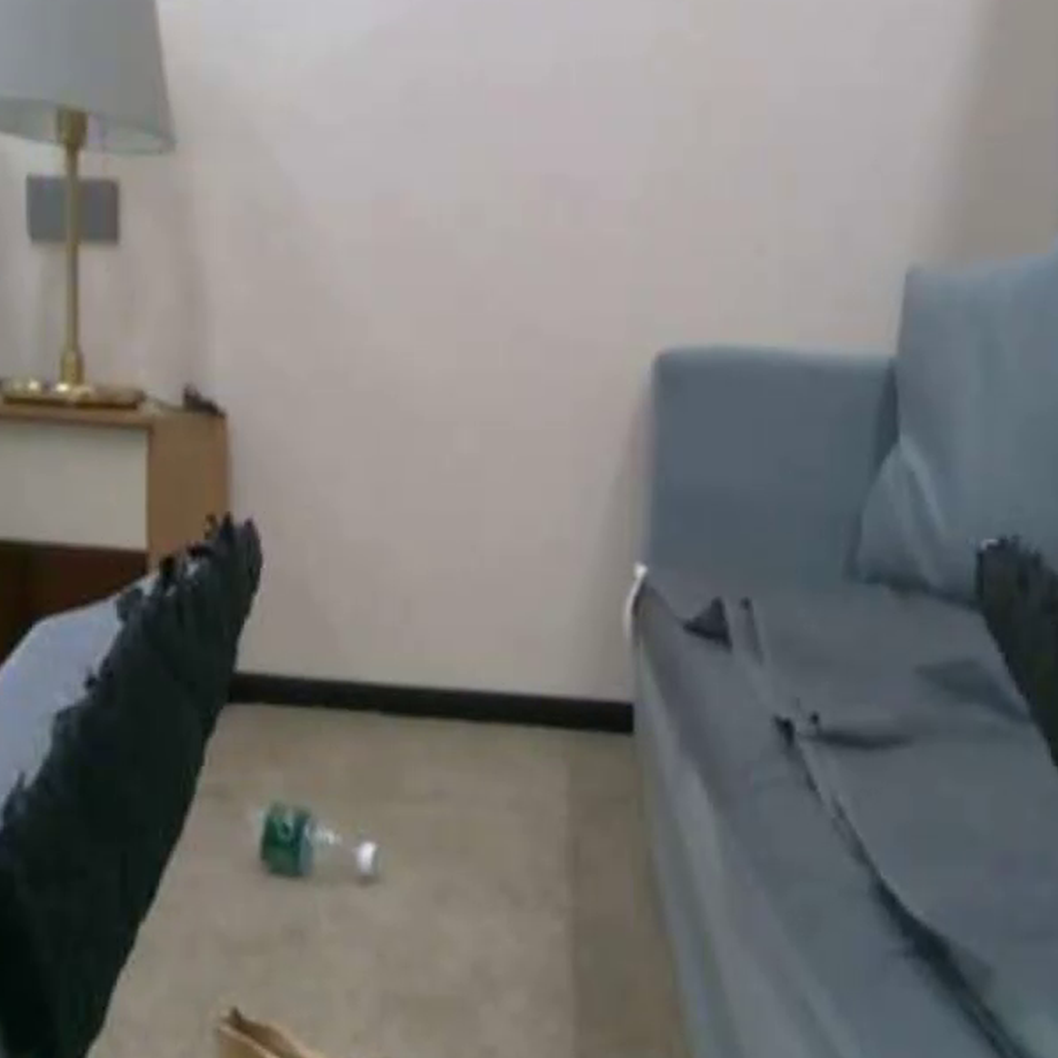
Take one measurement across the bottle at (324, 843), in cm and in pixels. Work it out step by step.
Real span ~ 16.2 cm
Endpoints: (254, 837), (376, 849)
Apparent span = sqrt((376 - 254)**2 + (849 - 837)**2) = 123 px
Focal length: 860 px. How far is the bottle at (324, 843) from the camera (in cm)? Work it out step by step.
Depth = focal length * real span / apparent span = 860 * 16.2 / 123 = 113.3 cm
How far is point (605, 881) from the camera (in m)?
1.224
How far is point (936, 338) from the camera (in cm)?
137.5
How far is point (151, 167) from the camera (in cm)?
168.1
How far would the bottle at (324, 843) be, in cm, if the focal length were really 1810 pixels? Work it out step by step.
Depth = focal length * real span / apparent span = 1810 * 16.2 / 123 = 238.4 cm
